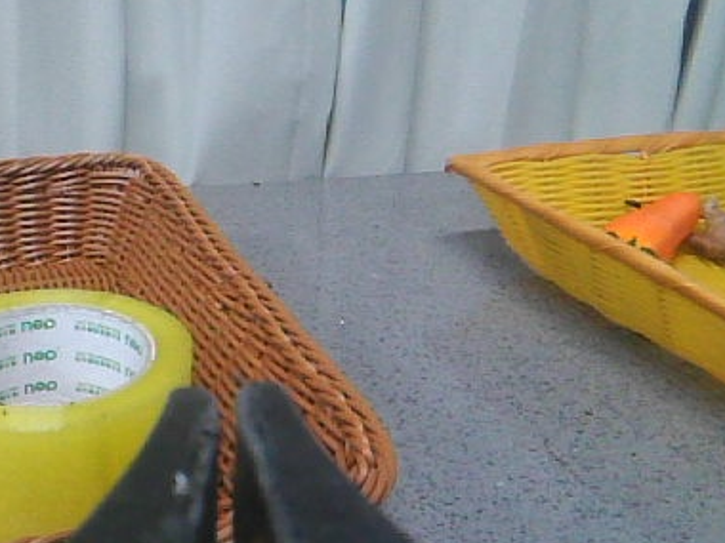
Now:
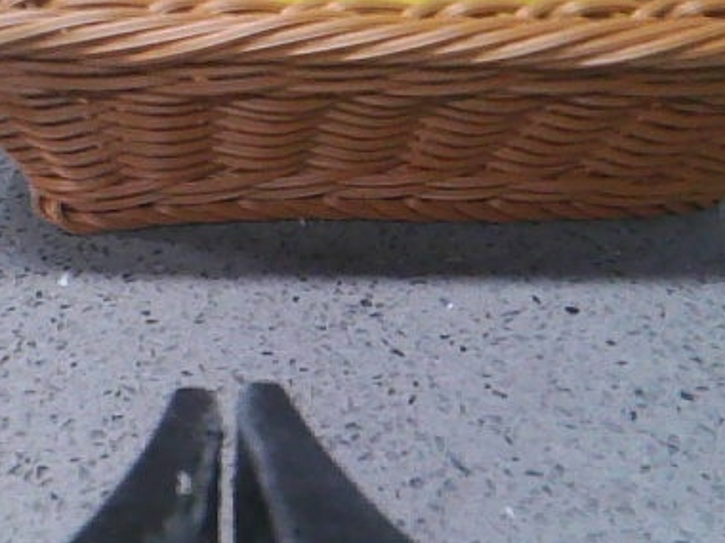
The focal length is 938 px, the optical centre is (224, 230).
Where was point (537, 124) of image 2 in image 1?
out of view
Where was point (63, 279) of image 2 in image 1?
out of view
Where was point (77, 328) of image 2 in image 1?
out of view
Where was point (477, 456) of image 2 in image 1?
out of view
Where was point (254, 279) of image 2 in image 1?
out of view
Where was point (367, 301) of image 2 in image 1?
out of view
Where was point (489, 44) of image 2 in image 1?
out of view
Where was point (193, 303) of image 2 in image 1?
out of view
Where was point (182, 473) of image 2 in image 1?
on the gripper
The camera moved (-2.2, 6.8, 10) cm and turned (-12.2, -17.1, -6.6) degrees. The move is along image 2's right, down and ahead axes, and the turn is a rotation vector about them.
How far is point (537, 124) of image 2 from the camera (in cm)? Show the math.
In image 1: out of view, so can't triangulate
Depth by eye ≈ 19.4 cm
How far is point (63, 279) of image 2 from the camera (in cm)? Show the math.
In image 1: out of view, so can't triangulate
Depth by eye ≈ 21.9 cm
